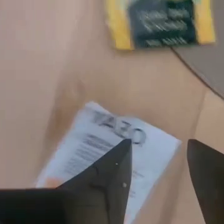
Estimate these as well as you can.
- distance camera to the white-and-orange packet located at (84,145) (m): 0.129
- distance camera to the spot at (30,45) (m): 0.123
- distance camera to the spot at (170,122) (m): 0.131
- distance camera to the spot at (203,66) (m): 0.128
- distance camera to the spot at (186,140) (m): 0.133
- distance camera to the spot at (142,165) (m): 0.133
